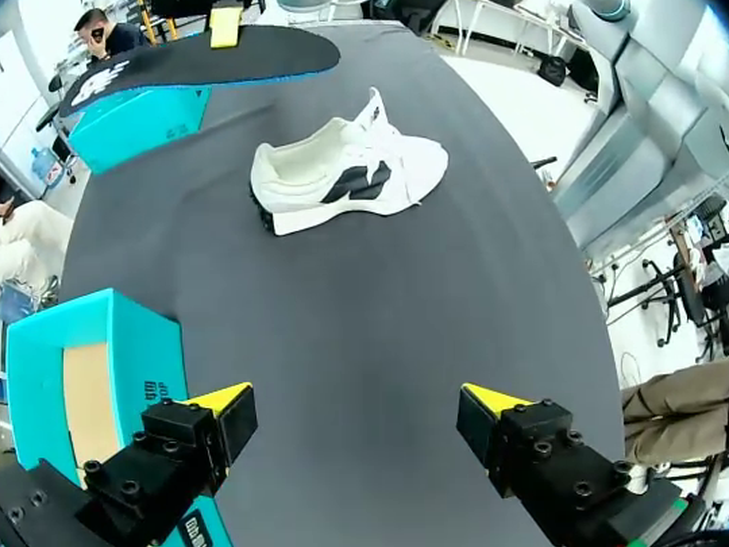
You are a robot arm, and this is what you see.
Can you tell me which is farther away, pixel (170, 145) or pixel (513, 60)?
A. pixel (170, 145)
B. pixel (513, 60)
B
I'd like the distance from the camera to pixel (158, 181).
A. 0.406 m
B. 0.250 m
A
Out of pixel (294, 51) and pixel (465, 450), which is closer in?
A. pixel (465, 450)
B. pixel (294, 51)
B
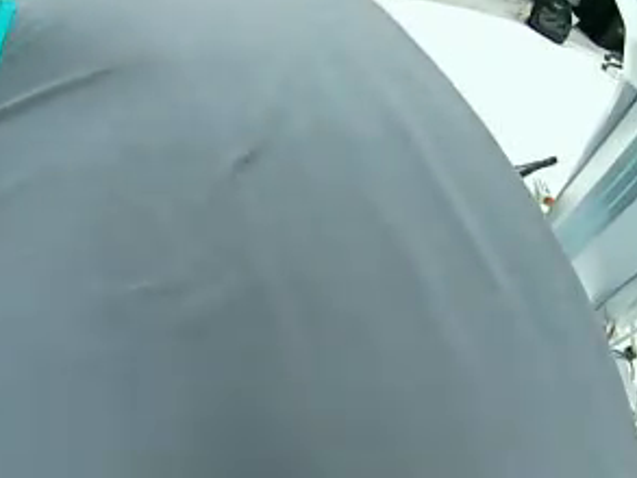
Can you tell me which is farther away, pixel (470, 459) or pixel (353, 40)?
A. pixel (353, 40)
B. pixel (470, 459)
A
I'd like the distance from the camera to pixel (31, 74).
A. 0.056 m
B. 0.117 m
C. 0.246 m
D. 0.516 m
D
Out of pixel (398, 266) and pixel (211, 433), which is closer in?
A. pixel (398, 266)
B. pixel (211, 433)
B
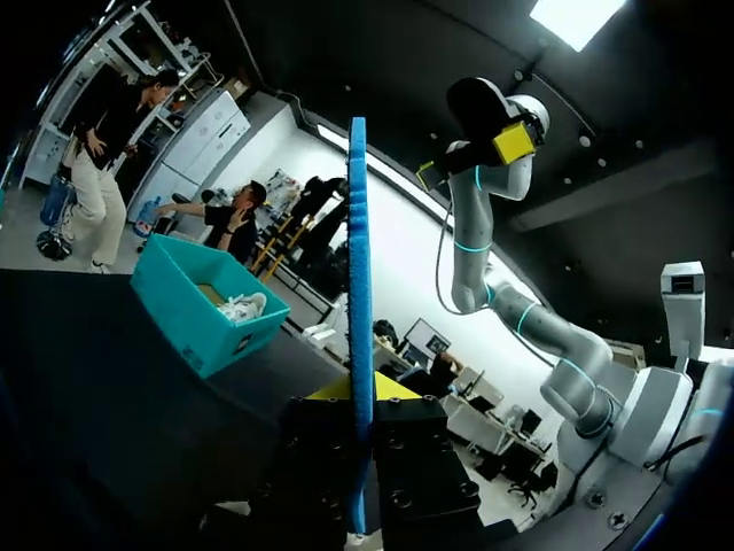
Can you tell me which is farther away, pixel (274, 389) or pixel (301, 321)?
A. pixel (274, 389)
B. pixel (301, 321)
B
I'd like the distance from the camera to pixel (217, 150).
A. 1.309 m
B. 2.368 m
B
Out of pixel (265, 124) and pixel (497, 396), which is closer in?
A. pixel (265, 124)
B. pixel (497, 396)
A
